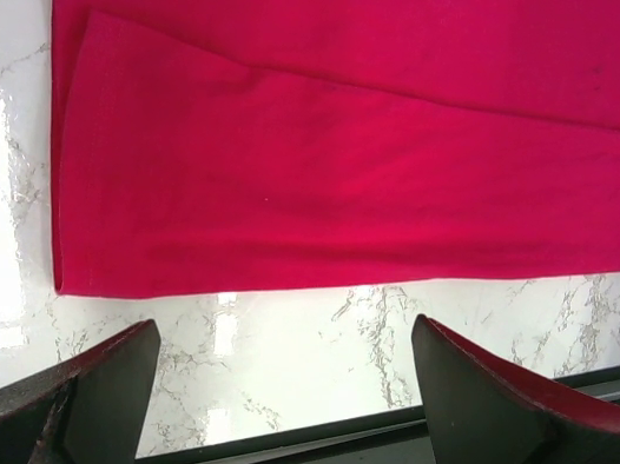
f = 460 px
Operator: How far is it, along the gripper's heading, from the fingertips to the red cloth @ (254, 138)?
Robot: 0.142 m
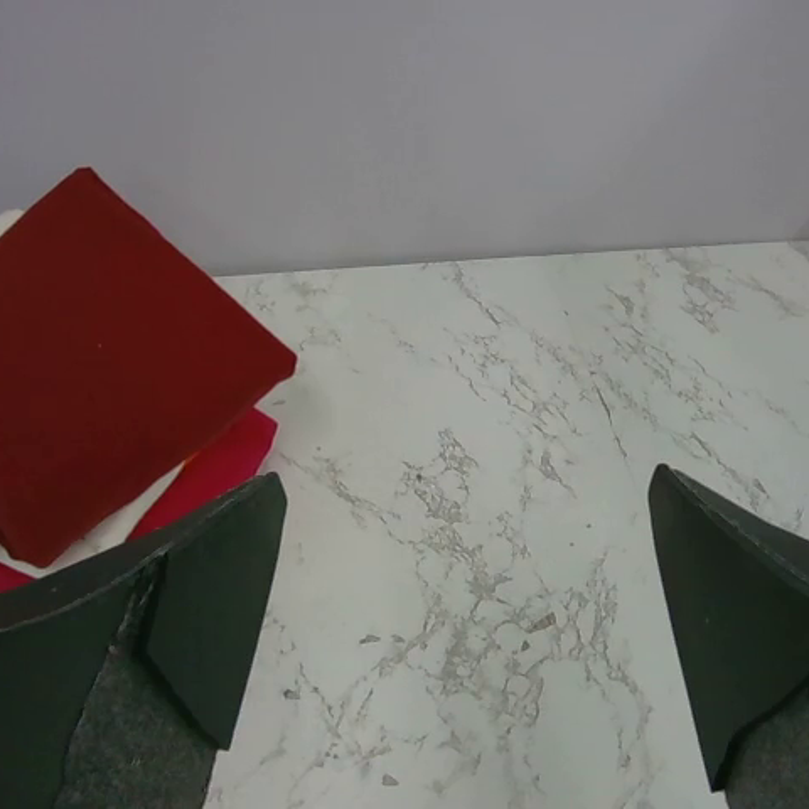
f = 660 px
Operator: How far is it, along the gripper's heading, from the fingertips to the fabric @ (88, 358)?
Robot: 0.203 m
